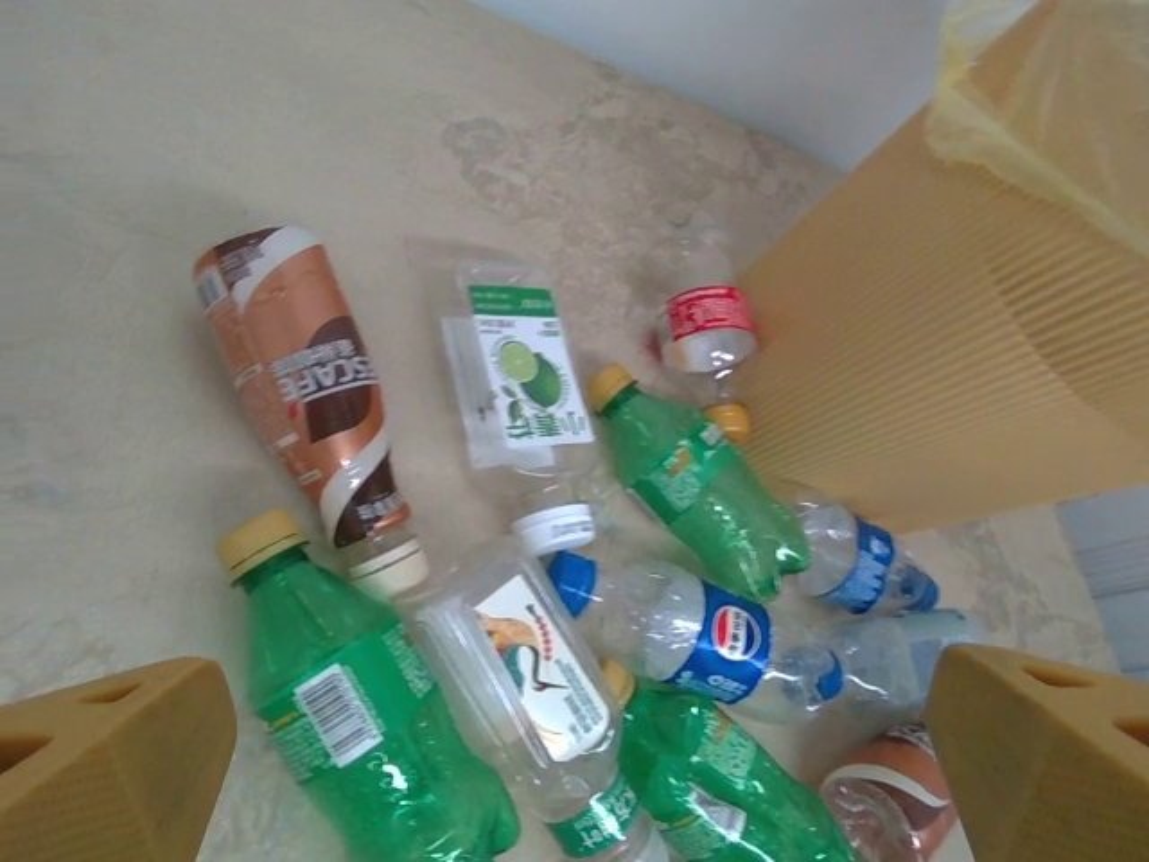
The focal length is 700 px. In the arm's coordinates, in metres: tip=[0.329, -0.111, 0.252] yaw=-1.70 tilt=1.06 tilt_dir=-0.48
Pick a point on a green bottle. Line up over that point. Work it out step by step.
Green bottle: pixel (359, 719)
Going straight down, the gripper lands at: (275, 754)
Offset right in the image ≈ 0.021 m
Offset up in the image ≈ 0.012 m
Image right, in the arm's axes = (cos(yaw), sin(yaw)) = (cos(-1.70), sin(-1.70)) = (-0.129, -0.992)
Image up, in the arm's axes = (-sin(yaw), cos(yaw)) = (0.992, -0.129)
Move = offset right × image right + offset up × image up = 0.021 × (-0.129, -0.992) + 0.012 × (0.992, -0.129) = (0.009, -0.022) m
New position = tip + move = (0.329, -0.111) + (0.009, -0.022) = (0.338, -0.133) m
Distance to move = √(0.009² + (-0.022)²) = 0.024 m
Lined up already (within 0.02 m)? 0.024 ≥ 0.02, so no
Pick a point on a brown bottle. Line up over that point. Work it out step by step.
Brown bottle: pixel (315, 387)
Going straight down, the gripper lands at: (275, 754)
Offset right in the image ≈ -0.016 m (measured parallel to the ground, though from here the point appears right of the landing spot)
Offset up in the image ≈ 0.135 m
Image right, in the arm's axes = (cos(yaw), sin(yaw)) = (cos(-1.70), sin(-1.70)) = (-0.129, -0.992)
Image up, in the arm's axes = (-sin(yaw), cos(yaw)) = (0.992, -0.129)
Move = offset right × image right + offset up × image up = -0.016 × (-0.129, -0.992) + 0.135 × (0.992, -0.129) = (0.136, -0.002) m
New position = tip + move = (0.329, -0.111) + (0.136, -0.002) = (0.465, -0.113) m
Distance to move = √(0.136² + (-0.002)²) = 0.136 m
Lined up already (within 0.02 m)? 0.136 ≥ 0.02, so no
